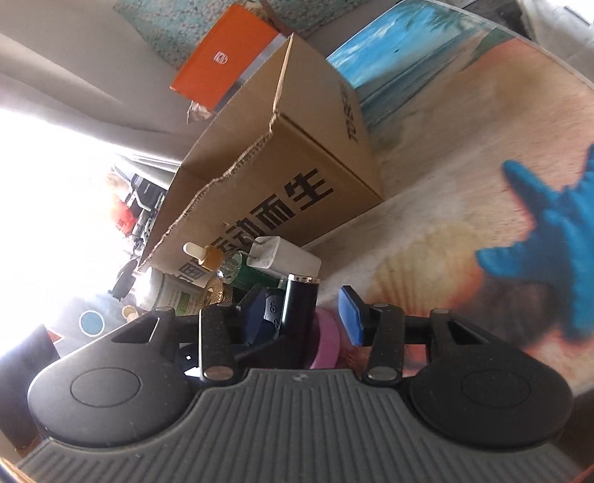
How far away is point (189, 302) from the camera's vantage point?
0.984ft

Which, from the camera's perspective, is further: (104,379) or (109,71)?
(109,71)

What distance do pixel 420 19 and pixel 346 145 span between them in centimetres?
30.1

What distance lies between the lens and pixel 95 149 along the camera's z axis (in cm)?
117.1

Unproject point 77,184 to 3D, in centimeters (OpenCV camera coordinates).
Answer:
(-198.1, -38.0, 188.0)

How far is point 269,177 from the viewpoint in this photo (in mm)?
195

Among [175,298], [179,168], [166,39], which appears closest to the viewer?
[175,298]

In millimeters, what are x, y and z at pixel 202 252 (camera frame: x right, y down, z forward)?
(-85, 22, 235)

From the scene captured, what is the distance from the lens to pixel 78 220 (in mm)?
1914

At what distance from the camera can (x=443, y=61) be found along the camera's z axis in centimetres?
23.1

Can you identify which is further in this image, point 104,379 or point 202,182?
point 202,182

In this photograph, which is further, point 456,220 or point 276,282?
point 276,282

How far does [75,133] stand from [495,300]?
1.63 meters

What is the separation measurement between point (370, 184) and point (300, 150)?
0.07 meters

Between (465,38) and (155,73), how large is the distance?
1.74 m

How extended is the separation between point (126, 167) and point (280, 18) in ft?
4.14

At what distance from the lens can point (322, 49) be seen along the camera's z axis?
1.44m

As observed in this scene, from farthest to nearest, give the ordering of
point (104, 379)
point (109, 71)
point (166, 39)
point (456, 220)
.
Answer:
point (166, 39) → point (109, 71) → point (456, 220) → point (104, 379)

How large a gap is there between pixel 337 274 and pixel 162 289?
199mm

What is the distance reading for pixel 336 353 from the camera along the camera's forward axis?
178 mm

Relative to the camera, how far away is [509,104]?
15.5 cm

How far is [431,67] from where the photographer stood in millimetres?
243

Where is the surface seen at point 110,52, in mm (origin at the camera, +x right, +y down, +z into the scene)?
(-1128, -1040, 1126)
